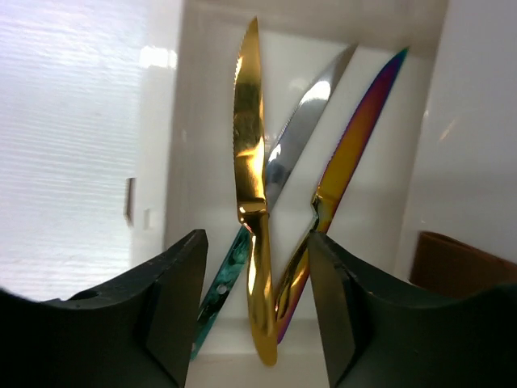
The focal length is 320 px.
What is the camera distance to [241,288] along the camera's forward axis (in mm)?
226

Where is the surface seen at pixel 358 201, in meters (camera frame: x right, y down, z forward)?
(0.072, 0.006, 0.224)

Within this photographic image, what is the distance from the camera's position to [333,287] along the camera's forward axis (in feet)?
0.327

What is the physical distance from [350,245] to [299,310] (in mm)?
60

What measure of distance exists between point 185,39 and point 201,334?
0.191 meters

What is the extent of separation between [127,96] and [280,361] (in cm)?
21.5

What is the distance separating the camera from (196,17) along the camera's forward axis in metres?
0.189

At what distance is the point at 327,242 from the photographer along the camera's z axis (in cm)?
12.1

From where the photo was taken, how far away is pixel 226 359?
234mm

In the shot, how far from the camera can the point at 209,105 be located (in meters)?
0.199

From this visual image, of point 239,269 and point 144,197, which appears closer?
point 144,197

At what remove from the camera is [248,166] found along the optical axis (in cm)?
20.6

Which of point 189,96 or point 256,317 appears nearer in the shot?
point 189,96

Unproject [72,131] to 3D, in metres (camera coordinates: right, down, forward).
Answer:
(-0.111, -0.037, 0.191)

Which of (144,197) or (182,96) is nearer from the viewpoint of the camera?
(144,197)

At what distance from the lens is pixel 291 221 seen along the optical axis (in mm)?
221

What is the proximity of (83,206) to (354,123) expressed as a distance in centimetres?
18.4
